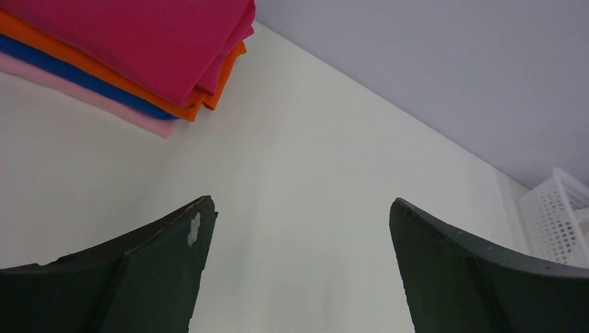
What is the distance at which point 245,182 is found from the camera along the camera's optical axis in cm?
38.1

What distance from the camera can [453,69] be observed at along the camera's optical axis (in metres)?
0.555

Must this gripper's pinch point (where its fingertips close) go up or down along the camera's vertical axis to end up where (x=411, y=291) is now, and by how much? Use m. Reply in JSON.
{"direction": "down", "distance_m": 0.030}

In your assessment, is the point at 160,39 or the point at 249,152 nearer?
the point at 160,39

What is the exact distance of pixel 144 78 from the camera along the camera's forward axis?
0.278m

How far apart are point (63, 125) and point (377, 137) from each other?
1.522 feet

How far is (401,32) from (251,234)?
0.422 meters

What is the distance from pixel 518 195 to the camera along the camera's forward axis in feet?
2.437

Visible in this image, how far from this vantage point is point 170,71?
28.8 centimetres

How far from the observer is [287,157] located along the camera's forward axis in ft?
1.420

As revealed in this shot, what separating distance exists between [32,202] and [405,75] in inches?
23.01

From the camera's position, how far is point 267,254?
35.2 cm

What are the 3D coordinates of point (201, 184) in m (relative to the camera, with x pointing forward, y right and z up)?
(0.352, -0.115, -0.021)

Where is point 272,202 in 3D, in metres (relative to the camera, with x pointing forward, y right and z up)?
(0.388, -0.035, -0.047)

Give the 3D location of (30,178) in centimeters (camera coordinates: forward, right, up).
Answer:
(27.4, -24.8, -1.1)

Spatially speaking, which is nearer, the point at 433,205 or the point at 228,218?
the point at 228,218

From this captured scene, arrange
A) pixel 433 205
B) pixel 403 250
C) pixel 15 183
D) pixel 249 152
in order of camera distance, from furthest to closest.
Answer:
1. pixel 433 205
2. pixel 249 152
3. pixel 15 183
4. pixel 403 250

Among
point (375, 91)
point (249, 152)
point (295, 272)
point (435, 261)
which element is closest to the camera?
point (435, 261)

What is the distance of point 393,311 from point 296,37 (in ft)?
1.570

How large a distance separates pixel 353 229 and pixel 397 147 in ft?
0.724

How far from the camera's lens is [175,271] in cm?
10.4

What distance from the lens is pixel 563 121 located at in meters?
0.612

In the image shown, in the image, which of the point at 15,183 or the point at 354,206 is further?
the point at 354,206

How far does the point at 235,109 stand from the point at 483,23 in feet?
1.389

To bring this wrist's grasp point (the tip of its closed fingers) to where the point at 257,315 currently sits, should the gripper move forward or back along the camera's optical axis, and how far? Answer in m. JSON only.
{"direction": "forward", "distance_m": 0.167}

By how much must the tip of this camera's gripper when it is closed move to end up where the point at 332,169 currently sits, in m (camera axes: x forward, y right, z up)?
(0.317, 0.051, 0.014)

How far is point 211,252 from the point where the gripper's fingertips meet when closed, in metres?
0.211
